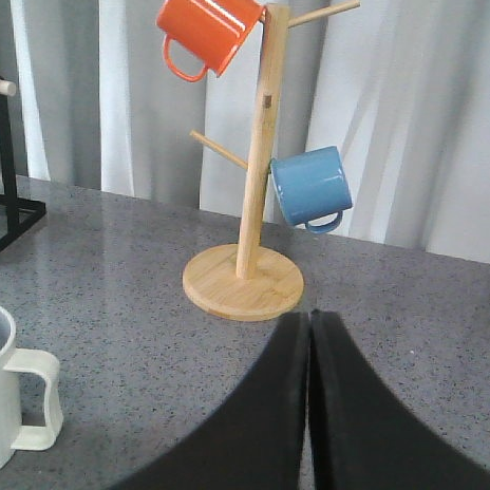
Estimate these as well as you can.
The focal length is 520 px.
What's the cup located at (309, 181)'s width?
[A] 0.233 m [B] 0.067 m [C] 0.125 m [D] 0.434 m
[B] 0.067 m
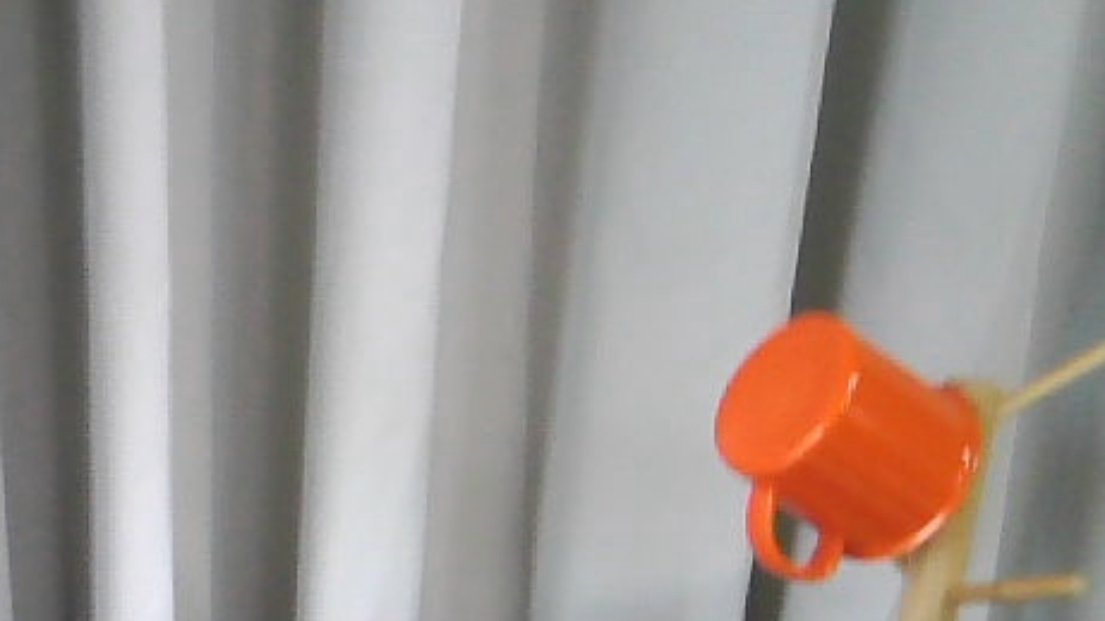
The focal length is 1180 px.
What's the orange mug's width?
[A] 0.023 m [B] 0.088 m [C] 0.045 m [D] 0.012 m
[B] 0.088 m
